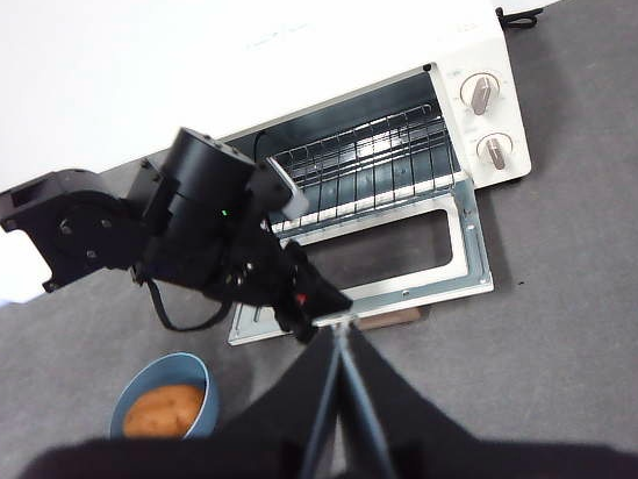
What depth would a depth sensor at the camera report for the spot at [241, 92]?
59.9 cm
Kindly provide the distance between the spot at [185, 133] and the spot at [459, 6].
32.1 cm
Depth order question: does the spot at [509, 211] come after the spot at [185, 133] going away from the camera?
Yep
